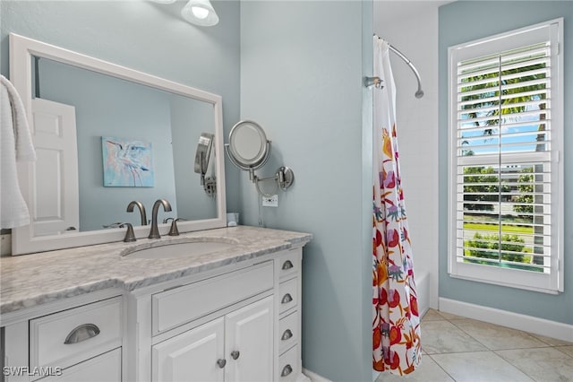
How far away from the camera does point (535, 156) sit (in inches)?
86.0

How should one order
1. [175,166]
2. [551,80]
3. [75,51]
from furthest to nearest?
[551,80] → [175,166] → [75,51]

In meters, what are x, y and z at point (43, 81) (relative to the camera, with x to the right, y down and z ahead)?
(-0.98, -0.44, 1.16)

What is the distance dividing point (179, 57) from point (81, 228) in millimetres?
1032

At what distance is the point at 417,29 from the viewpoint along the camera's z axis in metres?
2.75

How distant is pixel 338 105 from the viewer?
150 centimetres

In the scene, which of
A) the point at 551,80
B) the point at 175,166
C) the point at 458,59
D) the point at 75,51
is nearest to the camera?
the point at 75,51

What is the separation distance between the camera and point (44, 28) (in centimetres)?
116

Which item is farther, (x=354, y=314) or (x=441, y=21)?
(x=441, y=21)

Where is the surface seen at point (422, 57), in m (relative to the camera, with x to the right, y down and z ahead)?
(1.28, -1.26, 2.72)

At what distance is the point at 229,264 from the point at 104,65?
1073mm

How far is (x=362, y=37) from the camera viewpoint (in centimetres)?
143

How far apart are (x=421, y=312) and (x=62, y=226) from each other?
2.61 m

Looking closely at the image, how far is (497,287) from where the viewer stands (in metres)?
2.37

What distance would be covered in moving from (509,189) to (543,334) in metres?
1.11

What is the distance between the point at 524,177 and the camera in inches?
87.6

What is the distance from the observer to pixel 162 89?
1540 millimetres

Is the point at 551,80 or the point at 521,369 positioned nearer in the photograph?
the point at 521,369

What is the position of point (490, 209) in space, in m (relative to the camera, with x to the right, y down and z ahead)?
(1.67, 0.15, 2.36)

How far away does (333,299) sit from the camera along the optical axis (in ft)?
4.99

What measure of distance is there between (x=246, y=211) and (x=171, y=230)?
0.55 metres

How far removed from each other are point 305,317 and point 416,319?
0.64m
